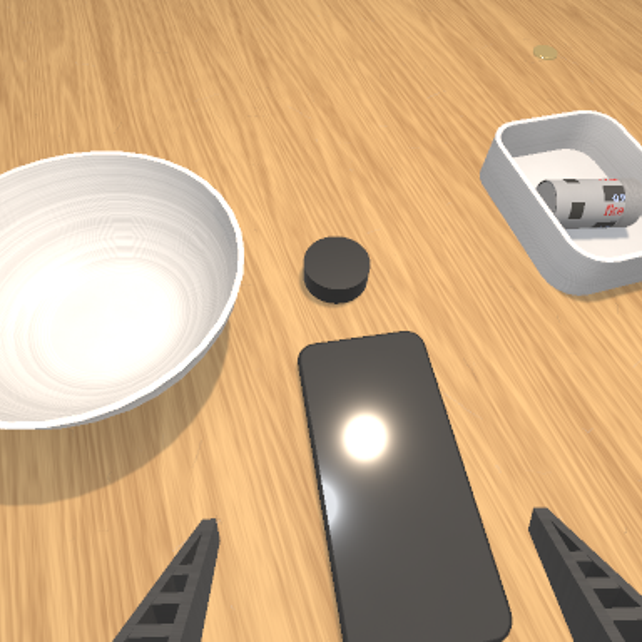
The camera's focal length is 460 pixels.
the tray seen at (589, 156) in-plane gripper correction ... Right 7.9 inches; up 1.9 inches.
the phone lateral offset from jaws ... Right 0.9 inches.
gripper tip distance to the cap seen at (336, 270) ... 7.3 inches.
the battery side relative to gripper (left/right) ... Right.
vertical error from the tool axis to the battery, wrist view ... Up 1.3 inches.
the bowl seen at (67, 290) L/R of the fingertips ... Left.
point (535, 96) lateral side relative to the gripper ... Right.
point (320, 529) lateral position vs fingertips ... Left 0.6 inches.
